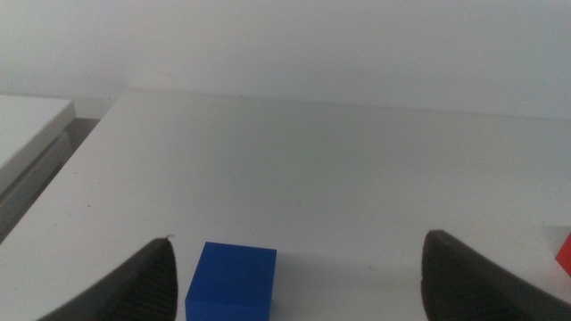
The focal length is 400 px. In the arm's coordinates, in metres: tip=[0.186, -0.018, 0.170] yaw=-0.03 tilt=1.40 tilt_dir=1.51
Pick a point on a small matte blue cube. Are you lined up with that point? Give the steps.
Small matte blue cube: pixel (233, 281)
Where the gripper would land if lowered vertically: below the image
Gap right in the image: about -0.024 m
Gap up in the image: about 0.093 m
Image right, in the arm's axes = (cos(yaw), sin(yaw)) = (cos(-0.03), sin(-0.03)) = (1.000, -0.030)
Image up, in the arm's axes = (-sin(yaw), cos(yaw)) = (0.030, 1.000)
Move = gap right * image right + gap up * image up = -0.024 * (1.000, -0.030) + 0.093 * (0.030, 1.000) = (-0.021, 0.094) m
Goal = tip + move = (0.186, -0.018) + (-0.021, 0.094) = (0.165, 0.076) m
Length of the move = sqrt((-0.021)^2 + 0.094^2) = 0.096 m
Lined up (within 0.02 m)? 0.096 >= 0.02, so no
